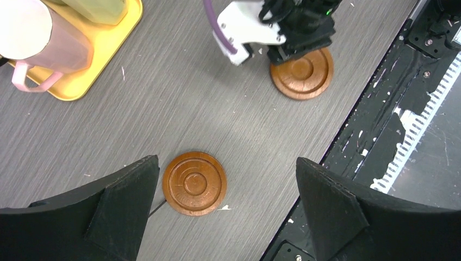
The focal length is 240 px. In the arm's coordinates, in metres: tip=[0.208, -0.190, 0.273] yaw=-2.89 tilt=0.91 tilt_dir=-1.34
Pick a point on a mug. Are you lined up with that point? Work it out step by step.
Mug: pixel (43, 42)
Going straight down, the gripper lands at: (226, 148)
Offset right in the picture ≈ -0.230 m
Offset up in the picture ≈ 0.139 m
Picture right, in the arm's axes = (cos(yaw), sin(yaw)) = (cos(-2.89), sin(-2.89)) = (-0.969, -0.249)
Picture up, in the arm's axes = (-sin(yaw), cos(yaw)) = (0.249, -0.969)
Move = offset right * picture right + offset up * picture up = -0.230 * (-0.969, -0.249) + 0.139 * (0.249, -0.969) = (0.257, -0.077) m
New position = tip + move = (0.208, -0.190) + (0.257, -0.077) = (0.465, -0.267) m
Distance to move = sqrt(0.257^2 + (-0.077)^2) = 0.268 m
Lined up (within 0.02 m)? 0.268 >= 0.02, so no
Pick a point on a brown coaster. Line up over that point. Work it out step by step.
Brown coaster: pixel (194, 176)
Going straight down, the gripper lands at: (226, 148)
Offset right in the picture ≈ -0.055 m
Offset up in the picture ≈ -0.049 m
Picture right, in the arm's axes = (cos(yaw), sin(yaw)) = (cos(-2.89), sin(-2.89)) = (-0.969, -0.249)
Picture up, in the arm's axes = (-sin(yaw), cos(yaw)) = (0.249, -0.969)
Move = offset right * picture right + offset up * picture up = -0.055 * (-0.969, -0.249) + (-0.049) * (0.249, -0.969) = (0.041, 0.061) m
New position = tip + move = (0.208, -0.190) + (0.041, 0.061) = (0.249, -0.129) m
Distance to move = sqrt(0.041^2 + 0.061^2) = 0.073 m
Lined up before moving (within 0.02 m)? 0.073 >= 0.02, so no
